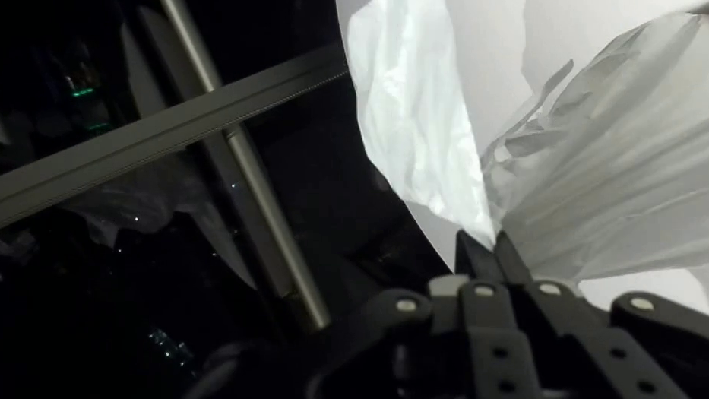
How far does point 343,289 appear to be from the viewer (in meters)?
2.129

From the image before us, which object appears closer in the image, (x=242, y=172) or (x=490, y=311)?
(x=490, y=311)

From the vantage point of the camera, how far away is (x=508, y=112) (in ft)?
2.258

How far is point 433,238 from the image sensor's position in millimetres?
934

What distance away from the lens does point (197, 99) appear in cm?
83.1

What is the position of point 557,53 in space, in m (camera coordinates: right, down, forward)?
(0.220, -0.158, 0.592)

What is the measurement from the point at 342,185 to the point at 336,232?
184 millimetres

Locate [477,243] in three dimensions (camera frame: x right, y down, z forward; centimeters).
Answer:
(3.5, 1.2, 15.6)

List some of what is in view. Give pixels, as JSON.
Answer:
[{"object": "bag", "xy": [669, 156]}]

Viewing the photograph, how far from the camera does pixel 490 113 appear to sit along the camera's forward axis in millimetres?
711

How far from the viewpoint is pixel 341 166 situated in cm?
203.3

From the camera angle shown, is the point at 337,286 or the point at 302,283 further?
the point at 337,286

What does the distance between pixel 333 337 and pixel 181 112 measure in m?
0.763

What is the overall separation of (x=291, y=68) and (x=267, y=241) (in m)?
0.322

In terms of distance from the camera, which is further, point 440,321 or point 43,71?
point 43,71

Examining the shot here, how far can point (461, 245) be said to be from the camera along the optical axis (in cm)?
15.9

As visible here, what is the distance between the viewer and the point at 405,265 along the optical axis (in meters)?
2.051

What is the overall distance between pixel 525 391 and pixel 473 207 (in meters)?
0.079
